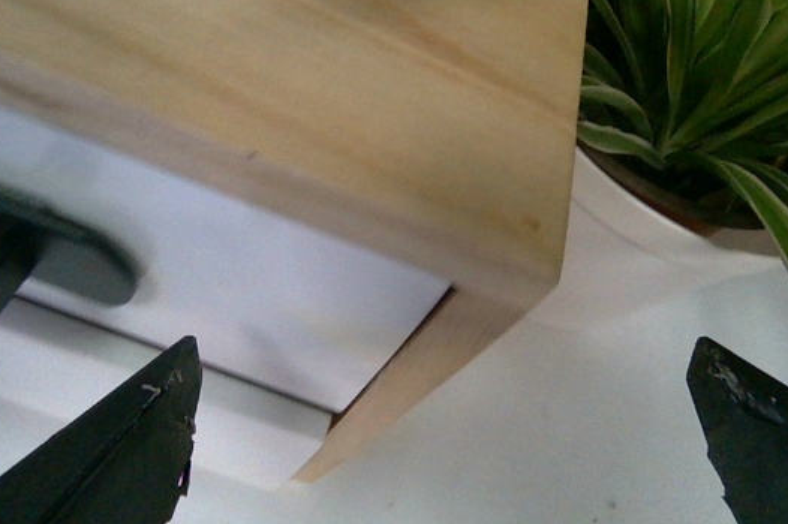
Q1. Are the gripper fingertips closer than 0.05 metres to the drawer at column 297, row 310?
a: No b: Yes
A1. b

